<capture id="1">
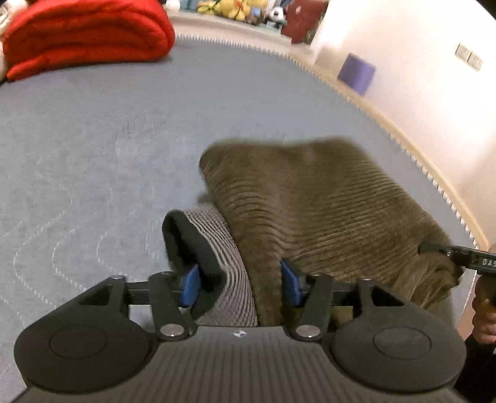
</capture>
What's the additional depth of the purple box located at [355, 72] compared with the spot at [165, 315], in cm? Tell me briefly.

By about 103.1 cm.

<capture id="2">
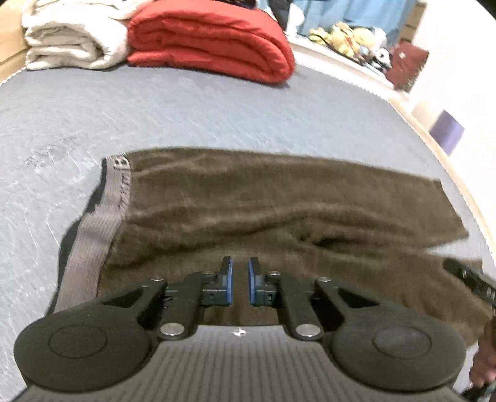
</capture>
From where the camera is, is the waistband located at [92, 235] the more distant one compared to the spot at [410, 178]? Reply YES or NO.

NO

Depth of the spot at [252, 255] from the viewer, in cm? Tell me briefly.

Estimated at 25.6 cm.

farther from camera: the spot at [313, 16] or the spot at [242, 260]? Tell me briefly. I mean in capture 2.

The spot at [313, 16] is farther.

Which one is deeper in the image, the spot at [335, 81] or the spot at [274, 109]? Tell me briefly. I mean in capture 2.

The spot at [335, 81], I'd say.

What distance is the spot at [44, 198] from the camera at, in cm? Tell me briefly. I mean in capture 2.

Approximately 25.8 cm.

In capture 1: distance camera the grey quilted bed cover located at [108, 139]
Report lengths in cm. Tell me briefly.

The grey quilted bed cover located at [108, 139] sits about 30.0 cm away.

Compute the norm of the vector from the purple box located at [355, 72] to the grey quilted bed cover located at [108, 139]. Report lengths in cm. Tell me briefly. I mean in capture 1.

Straight line: 138.0 cm.

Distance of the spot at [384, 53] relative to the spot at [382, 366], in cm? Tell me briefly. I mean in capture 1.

They're about 162.5 cm apart.

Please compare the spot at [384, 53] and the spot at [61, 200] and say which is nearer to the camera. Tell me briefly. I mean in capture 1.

Closer: the spot at [61, 200]

